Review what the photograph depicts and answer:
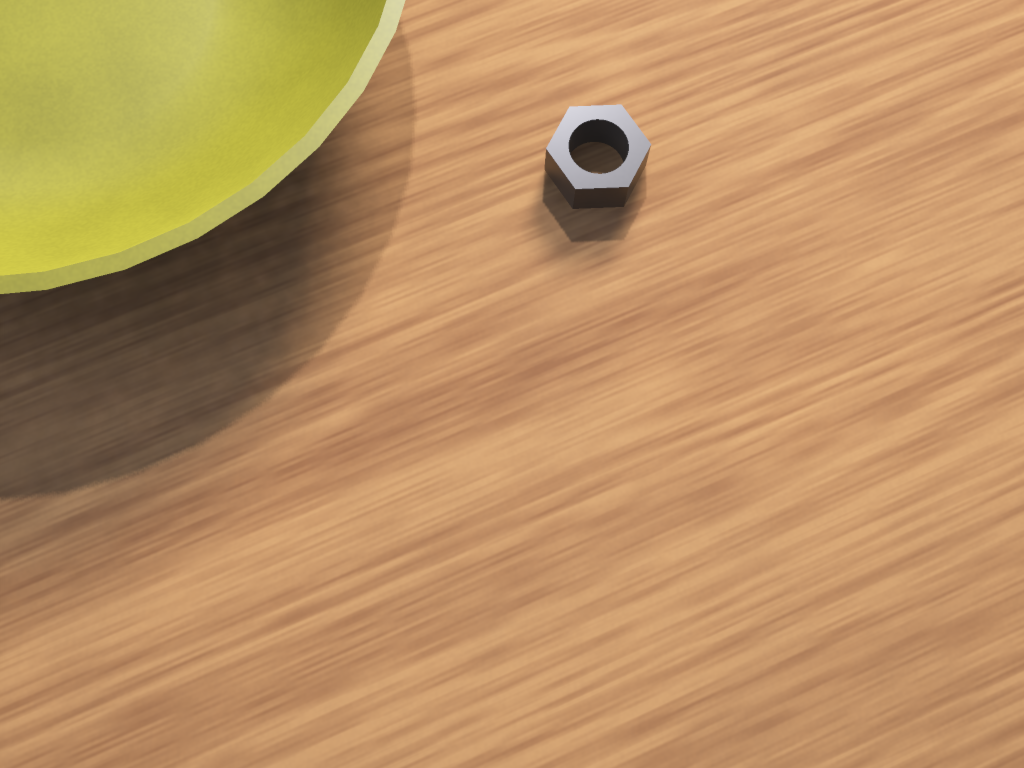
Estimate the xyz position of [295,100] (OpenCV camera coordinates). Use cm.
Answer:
(-3.7, -4.9, 22.3)

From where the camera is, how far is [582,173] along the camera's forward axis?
22.7 cm

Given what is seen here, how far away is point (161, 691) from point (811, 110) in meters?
0.153

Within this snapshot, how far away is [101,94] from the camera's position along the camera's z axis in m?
0.235

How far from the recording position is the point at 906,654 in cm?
21.1

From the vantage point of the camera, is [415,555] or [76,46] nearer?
[415,555]

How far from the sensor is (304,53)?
230mm

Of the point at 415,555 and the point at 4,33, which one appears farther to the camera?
the point at 4,33

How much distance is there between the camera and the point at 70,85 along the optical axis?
235mm

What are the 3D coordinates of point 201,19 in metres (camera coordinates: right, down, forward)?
(-0.057, -0.067, 0.240)

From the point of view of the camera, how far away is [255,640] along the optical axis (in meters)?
0.211

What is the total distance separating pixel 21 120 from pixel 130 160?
22 millimetres

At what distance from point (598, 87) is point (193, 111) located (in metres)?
0.074

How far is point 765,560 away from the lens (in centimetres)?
21.6

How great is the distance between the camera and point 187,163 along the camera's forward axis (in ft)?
0.746

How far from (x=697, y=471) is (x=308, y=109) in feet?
0.292
